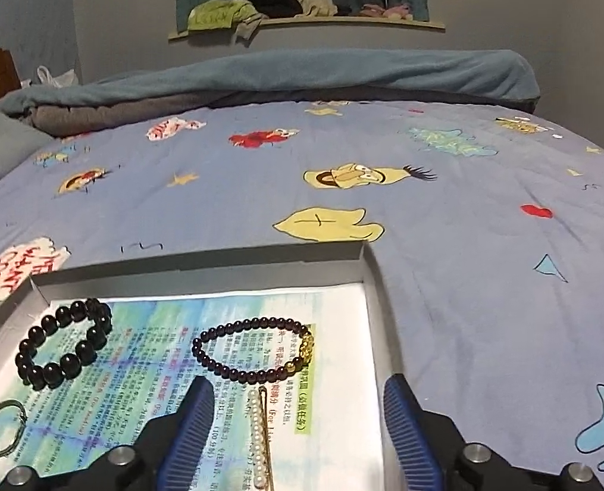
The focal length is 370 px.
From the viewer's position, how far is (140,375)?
0.200 metres

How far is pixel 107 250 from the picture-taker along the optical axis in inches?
13.73

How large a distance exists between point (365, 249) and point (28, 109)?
4.514 feet

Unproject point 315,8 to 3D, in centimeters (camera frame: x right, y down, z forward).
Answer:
(8.7, -148.9, 193.5)

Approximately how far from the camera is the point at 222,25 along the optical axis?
71.53 inches

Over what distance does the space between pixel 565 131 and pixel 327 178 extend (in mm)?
682

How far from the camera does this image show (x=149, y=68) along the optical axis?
78.25 inches

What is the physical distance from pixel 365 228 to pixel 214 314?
0.159 m

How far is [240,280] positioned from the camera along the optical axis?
0.838 ft

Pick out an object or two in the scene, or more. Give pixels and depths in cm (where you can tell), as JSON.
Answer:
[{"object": "cluttered shelf", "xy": [300, 19], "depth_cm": 188.0}, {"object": "thin silver bangle", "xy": [3, 428]}, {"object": "shallow grey box lid", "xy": [378, 285], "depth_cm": 20.5}, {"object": "pearl hair pin", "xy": [263, 449], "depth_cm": 15.3}, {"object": "big black bead bracelet", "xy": [65, 342]}, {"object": "dark small-bead bracelet", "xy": [253, 348]}]

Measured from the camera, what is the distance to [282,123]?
0.761 meters

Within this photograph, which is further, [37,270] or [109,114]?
[109,114]

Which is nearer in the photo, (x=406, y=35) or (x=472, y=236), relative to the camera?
(x=472, y=236)

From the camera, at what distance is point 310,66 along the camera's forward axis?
990 mm

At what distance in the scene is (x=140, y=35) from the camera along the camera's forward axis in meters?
1.867

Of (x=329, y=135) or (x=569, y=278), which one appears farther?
(x=329, y=135)

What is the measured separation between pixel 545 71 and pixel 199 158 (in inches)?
92.71

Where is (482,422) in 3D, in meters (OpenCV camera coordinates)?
(0.090, 0.084, 0.149)
